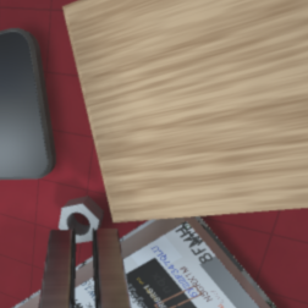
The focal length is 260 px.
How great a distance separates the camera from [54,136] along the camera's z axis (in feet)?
0.398

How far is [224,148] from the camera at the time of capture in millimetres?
62

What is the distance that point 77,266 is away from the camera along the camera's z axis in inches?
5.38

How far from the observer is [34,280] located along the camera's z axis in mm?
142

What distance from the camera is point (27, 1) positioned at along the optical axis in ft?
0.350

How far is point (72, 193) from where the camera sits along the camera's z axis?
12.8 centimetres

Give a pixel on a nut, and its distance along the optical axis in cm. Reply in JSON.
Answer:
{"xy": [87, 209], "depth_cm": 11.8}

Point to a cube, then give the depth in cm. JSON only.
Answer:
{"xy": [237, 74], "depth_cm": 5.9}

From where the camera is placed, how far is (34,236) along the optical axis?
5.33 inches

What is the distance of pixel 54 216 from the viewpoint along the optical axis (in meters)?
0.132
